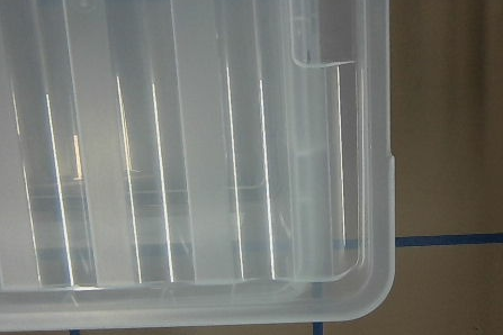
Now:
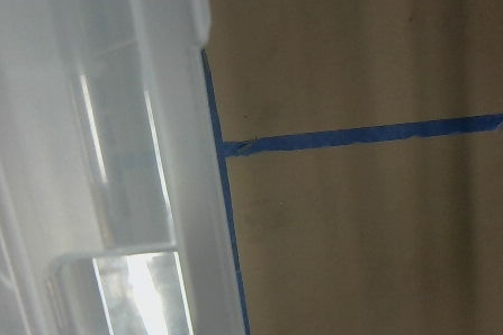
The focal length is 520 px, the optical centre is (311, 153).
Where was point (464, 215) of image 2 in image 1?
[479, 49]
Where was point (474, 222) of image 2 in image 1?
[486, 55]
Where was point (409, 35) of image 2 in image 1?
out of view
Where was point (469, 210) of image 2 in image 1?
[483, 46]
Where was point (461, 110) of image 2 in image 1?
out of view
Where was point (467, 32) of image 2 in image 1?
out of view
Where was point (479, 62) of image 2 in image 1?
out of view
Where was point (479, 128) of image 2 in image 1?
out of view
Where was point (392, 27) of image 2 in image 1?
out of view
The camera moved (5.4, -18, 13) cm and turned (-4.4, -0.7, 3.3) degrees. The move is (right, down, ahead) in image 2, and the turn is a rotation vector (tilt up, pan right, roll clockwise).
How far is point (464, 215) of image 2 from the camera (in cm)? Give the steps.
Match in image 1: (479, 49)
Lens distortion: small
Without the rotation = (479, 49) rotated by (4.4, 0.7, -3.3) degrees = (482, -4)
Parallax in y = -4 - 215 = -219 px
Pixels from centre = -4 - 153 = -157 px
Depth = (focal length · move down - pixels from centre · move ahead) / parallax = (520 · (-18) - (-157) · 13) / (-219) = (-9360 - (-2041)) / (-219) = -7319 / (-219) = 33.4 cm
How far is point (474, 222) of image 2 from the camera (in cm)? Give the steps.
Match in image 1: (486, 55)
Lens distortion: small
Without the rotation = (486, 55) rotated by (4.4, 0.7, -3.3) degrees = (489, 2)
Parallax in y = 2 - 222 = -220 px
Pixels from centre = 2 - 153 = -151 px
Depth = (focal length · move down - pixels from centre · move ahead) / parallax = (520 · (-18) - (-151) · 13) / (-220) = (-9360 - (-1963)) / (-220) = -7397 / (-220) = 33.6 cm
